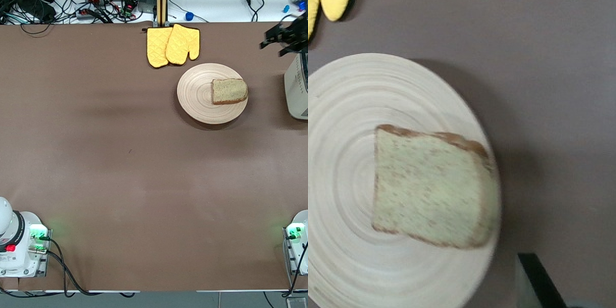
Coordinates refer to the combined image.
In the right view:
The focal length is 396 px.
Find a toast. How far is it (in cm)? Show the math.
Pixel: (431, 187)
Edges: (427, 242), (443, 132)
Apparent size = sqrt((443 - 427)^2 + (242 - 132)^2) = 111 px
Physical size ≈ 11.0 cm
Depth = focal length * physical size / apparent size = 396 * 11.0 / 111 = 39.2 cm
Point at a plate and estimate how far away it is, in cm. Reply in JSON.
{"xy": [332, 198], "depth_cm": 48.2}
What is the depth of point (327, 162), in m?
0.482
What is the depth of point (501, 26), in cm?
40.2
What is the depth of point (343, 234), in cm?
47.3
